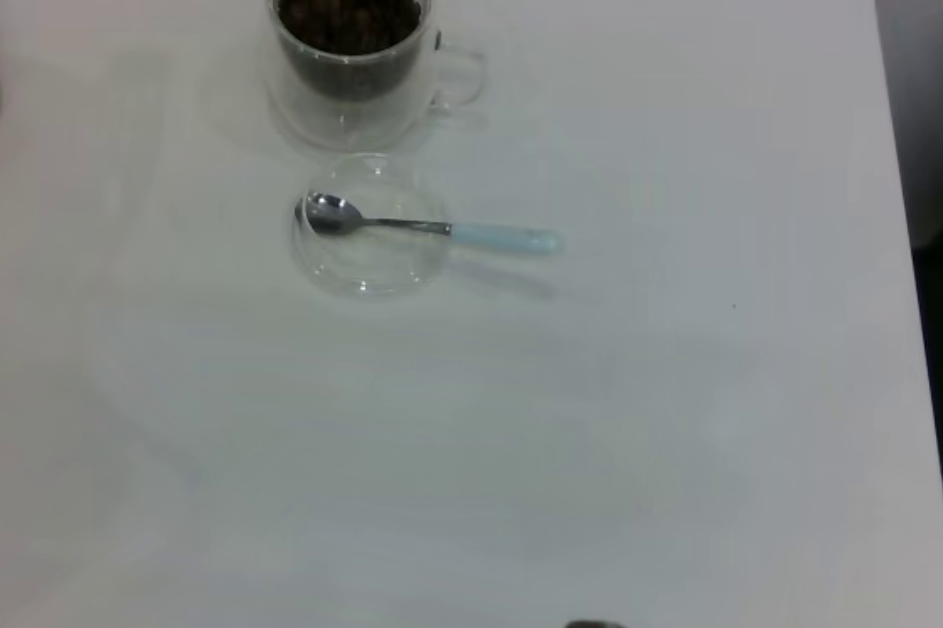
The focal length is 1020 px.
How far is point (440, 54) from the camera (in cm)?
62.3
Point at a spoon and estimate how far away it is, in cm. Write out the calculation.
Location: (332, 214)
Endpoints: (297, 210), (554, 252)
Size in pixels = √((554 - 297)² + (252 - 210)²) = 260 px
Physical size ≈ 14.3 cm
Distance = focal length × physical size / size in pixels = 1020 × 14.3 / 260 = 56.1 cm
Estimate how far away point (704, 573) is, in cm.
48.7
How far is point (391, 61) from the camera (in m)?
0.53
